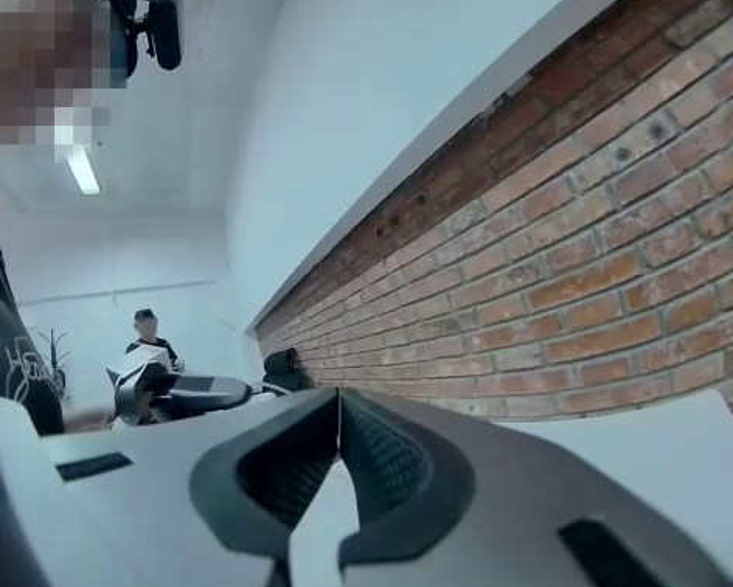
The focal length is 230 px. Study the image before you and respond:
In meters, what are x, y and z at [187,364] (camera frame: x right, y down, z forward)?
(-1.941, 0.821, 2.099)

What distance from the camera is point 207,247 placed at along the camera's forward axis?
99.95 inches

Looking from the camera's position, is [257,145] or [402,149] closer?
[402,149]

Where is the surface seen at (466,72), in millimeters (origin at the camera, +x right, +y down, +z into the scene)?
(208, -416, 328)

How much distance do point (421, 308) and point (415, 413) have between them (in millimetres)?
631

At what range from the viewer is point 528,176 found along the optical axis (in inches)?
16.48

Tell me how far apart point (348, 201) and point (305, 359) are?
111.1 cm

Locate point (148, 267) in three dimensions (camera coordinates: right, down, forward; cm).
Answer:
(-253.6, -26.2, 204.5)

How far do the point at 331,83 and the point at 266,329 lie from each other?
79.60 inches

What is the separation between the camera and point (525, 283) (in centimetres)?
46.9

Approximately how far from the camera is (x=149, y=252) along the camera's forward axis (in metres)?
2.08

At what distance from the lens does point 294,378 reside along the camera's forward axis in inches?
55.14

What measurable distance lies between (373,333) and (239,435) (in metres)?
0.84

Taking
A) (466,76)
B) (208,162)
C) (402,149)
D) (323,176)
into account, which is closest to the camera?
(466,76)

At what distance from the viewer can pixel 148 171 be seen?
1619 mm

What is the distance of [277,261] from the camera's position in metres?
1.21

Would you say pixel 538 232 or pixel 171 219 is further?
pixel 171 219

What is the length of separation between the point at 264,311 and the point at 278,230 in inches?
33.06

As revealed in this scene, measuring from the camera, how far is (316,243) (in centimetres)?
85.2

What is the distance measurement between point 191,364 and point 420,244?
270.0 cm

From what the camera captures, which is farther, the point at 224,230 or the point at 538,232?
the point at 224,230

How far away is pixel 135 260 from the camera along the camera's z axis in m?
1.96

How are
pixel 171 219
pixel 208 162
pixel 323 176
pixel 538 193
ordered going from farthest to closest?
pixel 171 219 > pixel 208 162 > pixel 323 176 > pixel 538 193
